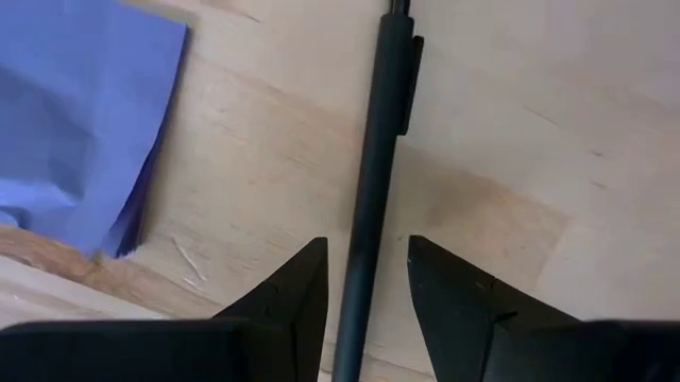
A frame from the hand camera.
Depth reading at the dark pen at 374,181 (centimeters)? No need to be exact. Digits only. 11
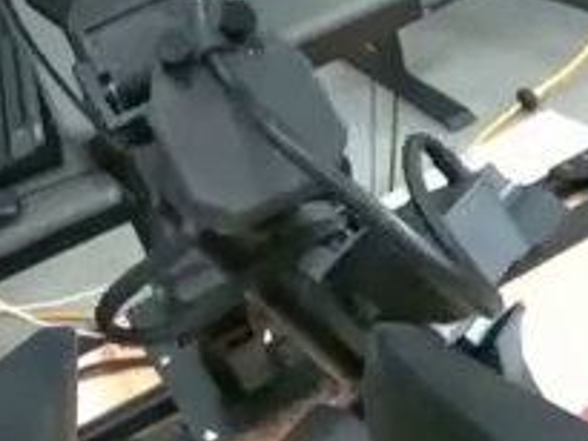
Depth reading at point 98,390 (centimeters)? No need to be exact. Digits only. 82
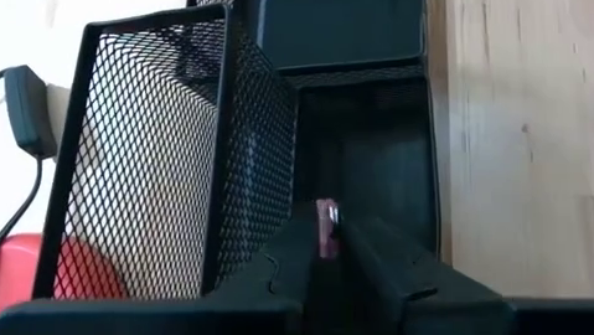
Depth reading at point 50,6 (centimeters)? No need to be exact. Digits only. 29
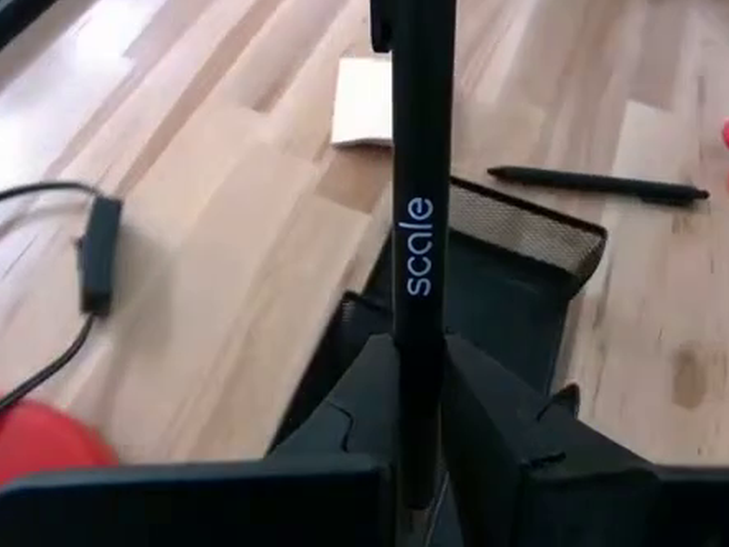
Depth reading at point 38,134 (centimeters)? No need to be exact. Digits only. 33
